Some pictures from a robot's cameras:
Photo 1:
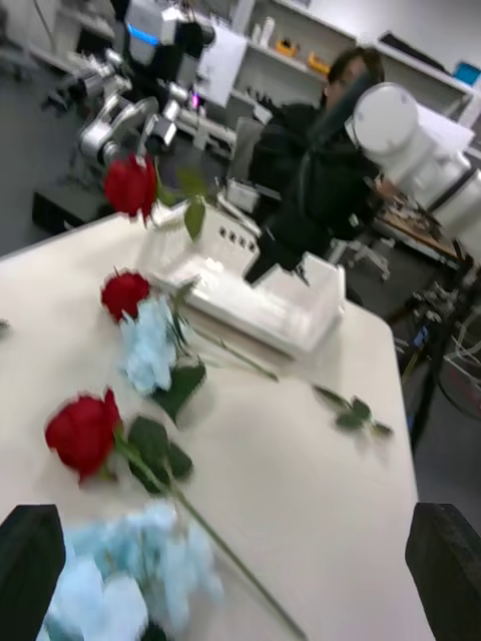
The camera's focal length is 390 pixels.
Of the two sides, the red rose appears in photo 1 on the left.
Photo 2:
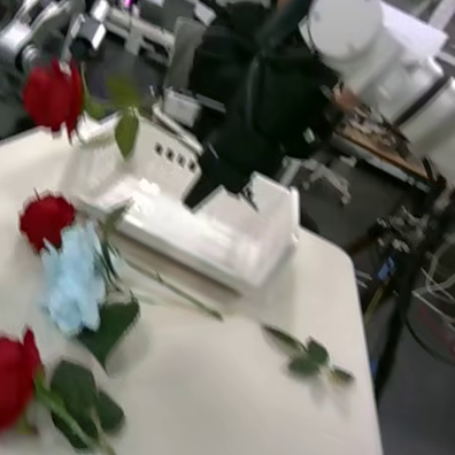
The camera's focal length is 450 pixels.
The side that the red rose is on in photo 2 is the left.
